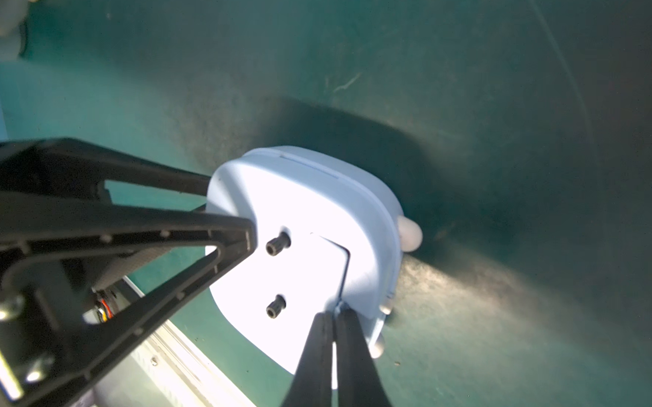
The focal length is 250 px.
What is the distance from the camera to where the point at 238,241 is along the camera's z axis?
0.10 metres

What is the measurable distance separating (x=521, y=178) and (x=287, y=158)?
0.09 m

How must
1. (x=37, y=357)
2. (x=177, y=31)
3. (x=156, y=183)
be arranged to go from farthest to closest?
1. (x=177, y=31)
2. (x=156, y=183)
3. (x=37, y=357)

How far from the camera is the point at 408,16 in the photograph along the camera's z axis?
9.2cm

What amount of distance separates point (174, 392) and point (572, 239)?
38.8cm

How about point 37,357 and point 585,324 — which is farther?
point 585,324

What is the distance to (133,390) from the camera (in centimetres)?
37.7

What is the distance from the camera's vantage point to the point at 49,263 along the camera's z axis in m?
0.07

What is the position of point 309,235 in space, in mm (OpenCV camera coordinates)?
(-6, 11, 96)

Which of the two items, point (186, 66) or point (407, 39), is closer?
point (407, 39)

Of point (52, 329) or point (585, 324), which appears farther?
point (585, 324)

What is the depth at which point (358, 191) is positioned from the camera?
0.10 metres

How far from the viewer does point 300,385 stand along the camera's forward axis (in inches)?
2.55

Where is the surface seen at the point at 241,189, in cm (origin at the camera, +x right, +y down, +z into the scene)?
(-3.6, -0.6, 10.5)

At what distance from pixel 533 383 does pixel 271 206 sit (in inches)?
5.05

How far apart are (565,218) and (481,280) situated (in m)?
0.04

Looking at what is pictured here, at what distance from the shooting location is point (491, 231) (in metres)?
0.10

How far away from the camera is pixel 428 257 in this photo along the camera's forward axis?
0.378 feet

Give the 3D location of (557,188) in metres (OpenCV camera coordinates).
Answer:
(0.080, -0.005, 0.087)

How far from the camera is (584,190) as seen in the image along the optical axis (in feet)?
0.27

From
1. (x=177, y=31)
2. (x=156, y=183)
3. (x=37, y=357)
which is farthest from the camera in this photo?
(x=177, y=31)

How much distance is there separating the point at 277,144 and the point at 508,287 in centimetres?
12.3

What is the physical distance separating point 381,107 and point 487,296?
87mm
